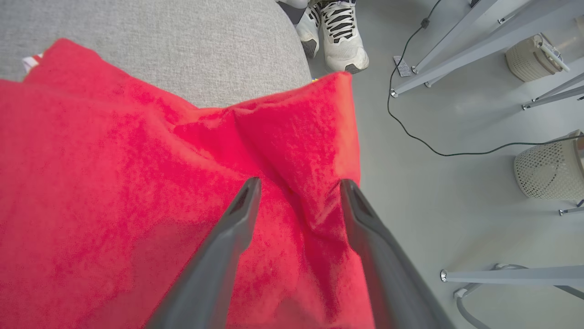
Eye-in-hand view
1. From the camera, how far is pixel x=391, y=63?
95.3 cm
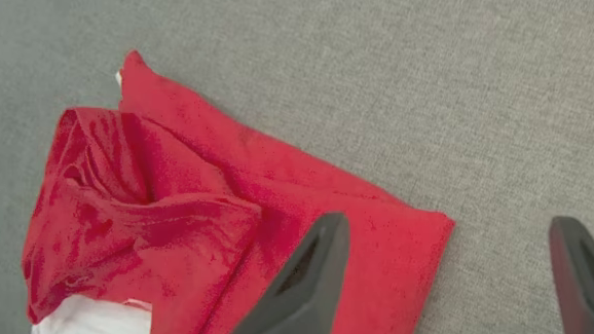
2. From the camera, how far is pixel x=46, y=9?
43.0 cm
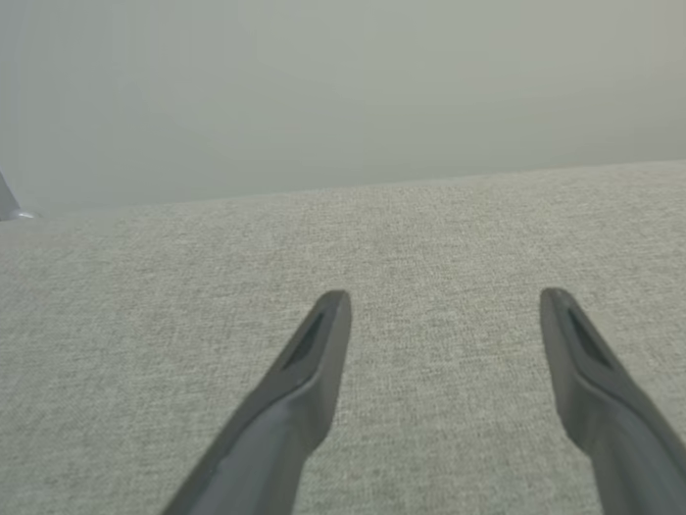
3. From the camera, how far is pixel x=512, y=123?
47.3 cm
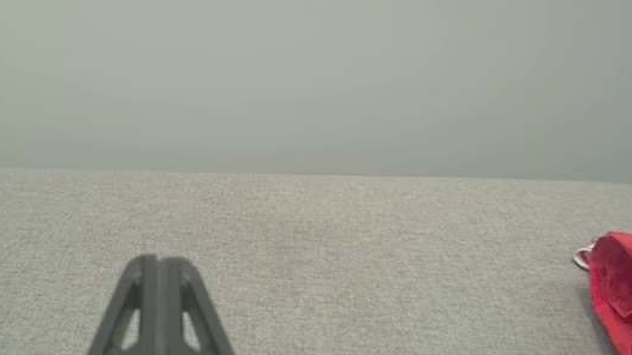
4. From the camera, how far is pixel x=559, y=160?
69.7 cm
